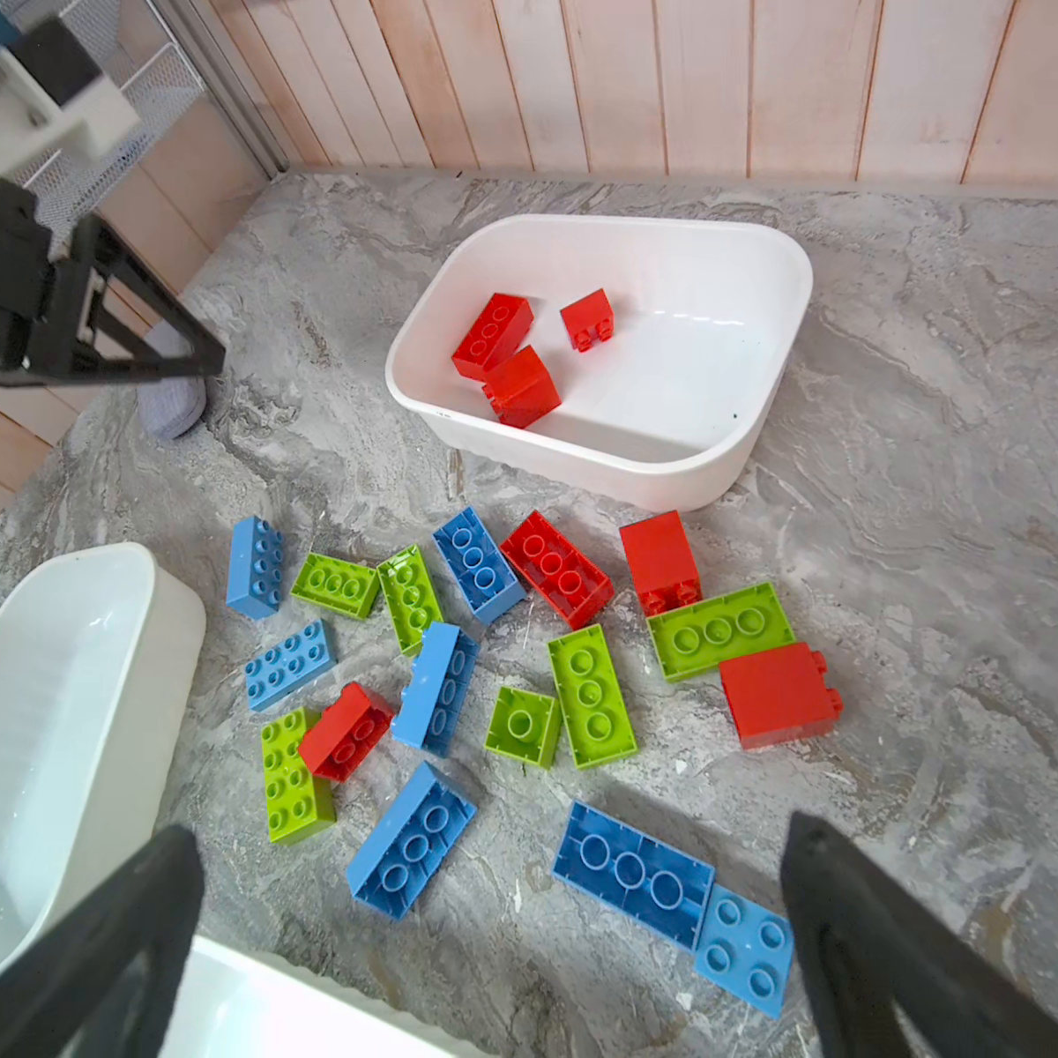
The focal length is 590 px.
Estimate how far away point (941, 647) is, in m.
0.269
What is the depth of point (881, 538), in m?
0.299
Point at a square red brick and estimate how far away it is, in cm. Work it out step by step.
Position in the image: (781, 696)
Endpoints: (729, 709), (826, 684)
Size in the image = sqrt((826 - 729)^2 + (709 - 684)^2) = 100 px
Real size: about 4.2 cm
Distance from the camera = focal length * real size / size in the image = 590 * 4.2 / 100 = 24.8 cm
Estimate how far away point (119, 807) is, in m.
0.355
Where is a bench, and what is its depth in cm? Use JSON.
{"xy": [1050, 549], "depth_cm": 27.0}
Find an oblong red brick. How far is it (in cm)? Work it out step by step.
Position in the image: (555, 569)
Endpoints: (516, 529), (599, 612)
Size in the image = sqrt((599 - 516)^2 + (612 - 529)^2) = 117 px
Real size: about 7.0 cm
Distance from the camera = focal length * real size / size in the image = 590 * 7.0 / 117 = 35.3 cm
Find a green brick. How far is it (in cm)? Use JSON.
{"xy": [294, 779], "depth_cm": 34.0}
